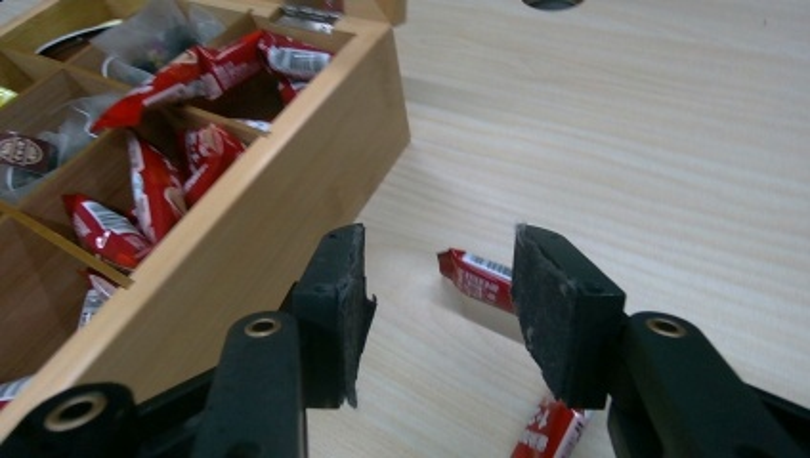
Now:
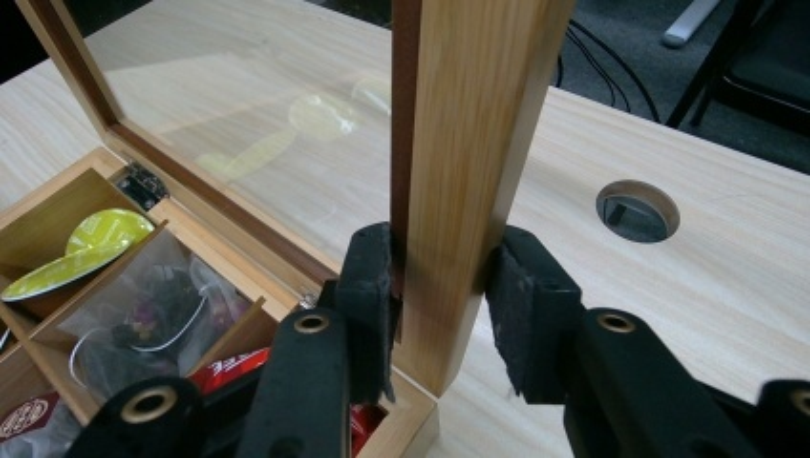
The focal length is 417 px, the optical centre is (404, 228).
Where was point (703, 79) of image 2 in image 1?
out of view
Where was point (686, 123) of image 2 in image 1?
hidden
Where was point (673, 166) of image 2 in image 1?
out of view
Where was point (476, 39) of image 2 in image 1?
out of view
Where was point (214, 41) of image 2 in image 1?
out of view
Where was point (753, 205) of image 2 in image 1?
out of view
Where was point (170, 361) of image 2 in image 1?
hidden
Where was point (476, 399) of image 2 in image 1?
[438, 118]
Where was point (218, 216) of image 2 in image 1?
out of view
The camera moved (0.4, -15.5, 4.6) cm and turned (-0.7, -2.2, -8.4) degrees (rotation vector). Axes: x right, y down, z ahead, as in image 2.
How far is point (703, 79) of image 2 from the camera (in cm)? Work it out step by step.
Match in image 1: out of view, so can't triangulate
Depth by eye ≈ 72.1 cm
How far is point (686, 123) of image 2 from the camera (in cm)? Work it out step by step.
Match in image 1: hidden, so can't triangulate
Depth by eye ≈ 112.3 cm
